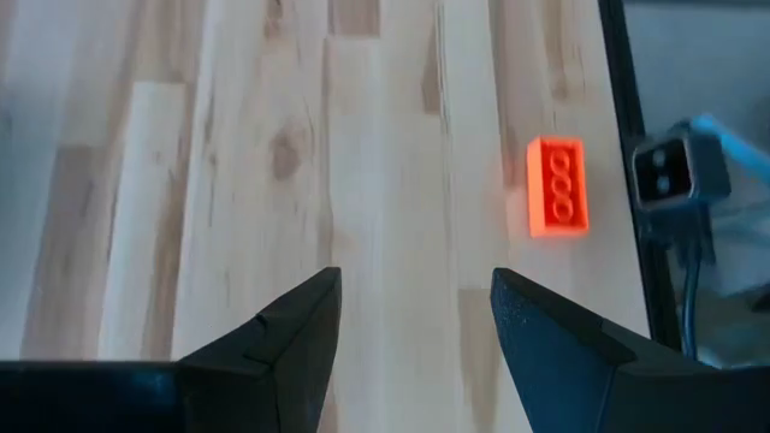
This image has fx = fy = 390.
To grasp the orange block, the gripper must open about 0.036 m.
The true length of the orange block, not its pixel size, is 0.067 m.
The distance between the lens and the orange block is 0.266 m.
